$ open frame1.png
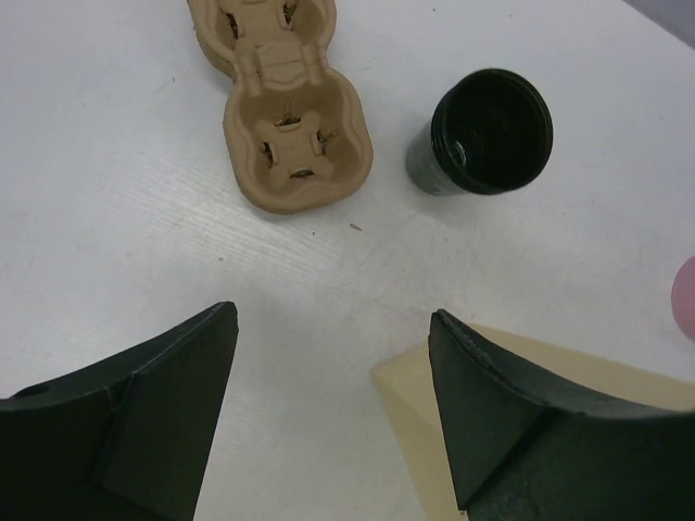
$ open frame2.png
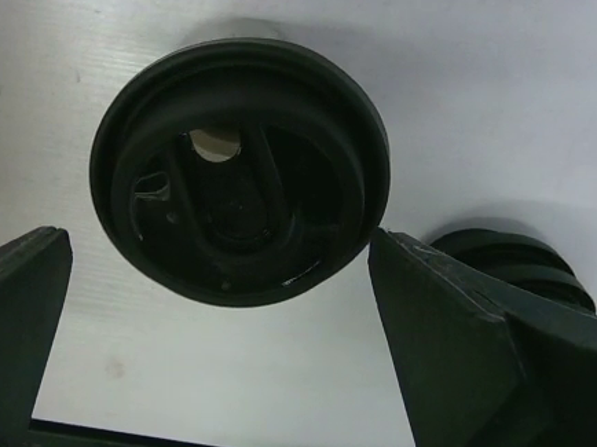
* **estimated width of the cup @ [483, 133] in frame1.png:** 9.2 cm
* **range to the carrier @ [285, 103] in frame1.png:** 33.5 cm
